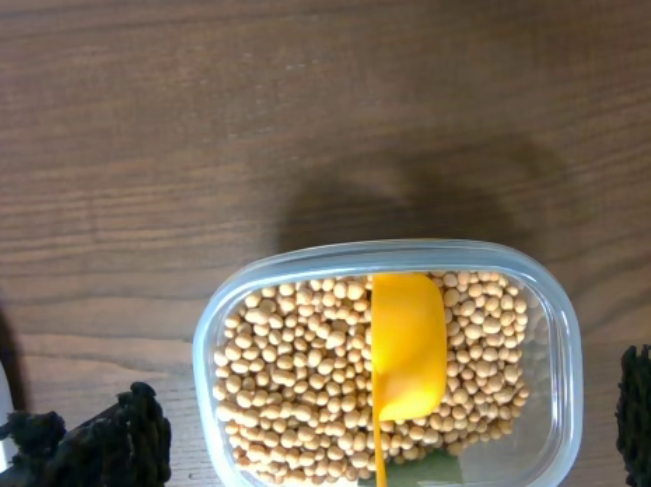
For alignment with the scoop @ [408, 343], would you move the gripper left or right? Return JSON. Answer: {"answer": "right"}
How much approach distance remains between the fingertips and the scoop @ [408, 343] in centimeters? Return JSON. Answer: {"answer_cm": 8.9}
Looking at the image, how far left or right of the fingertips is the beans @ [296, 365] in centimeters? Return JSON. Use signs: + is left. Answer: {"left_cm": 3.5}
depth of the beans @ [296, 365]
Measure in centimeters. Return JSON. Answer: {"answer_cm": 20.0}
